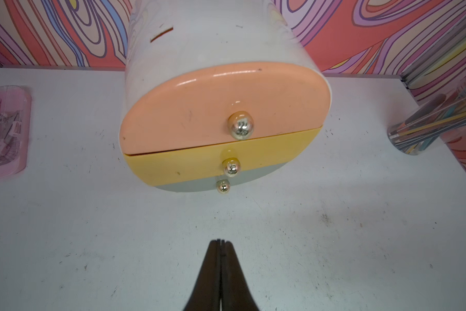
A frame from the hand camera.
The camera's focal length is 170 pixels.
(1) What vertical correction in the tool frame aligns the tool tip with the knob @ (240,122), in inches?
Solution: Jog 1.8 inches up.
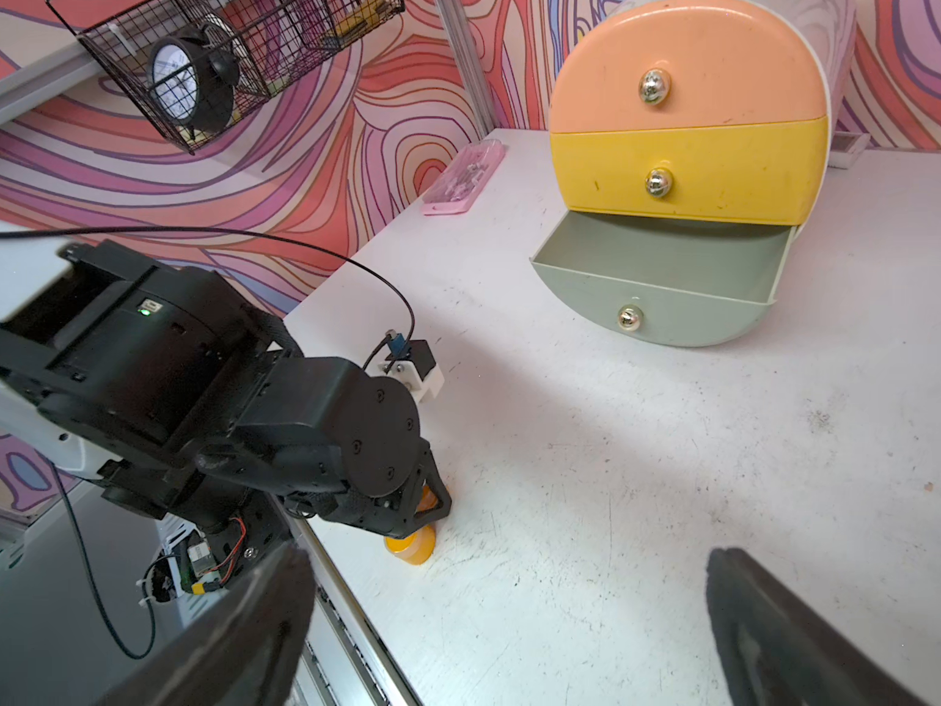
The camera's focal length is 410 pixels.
(2) What vertical correction in the tool frame aligns the tool tip with the yellow drawer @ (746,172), in inches?
Solution: Jog 2.0 inches up.
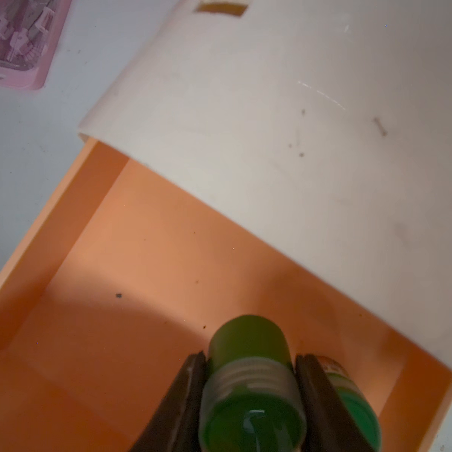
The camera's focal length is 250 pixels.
(3) What vertical correction in the tool frame aligns the tool tip with the peach drawer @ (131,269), in inches?
Solution: Jog 0.3 inches up.
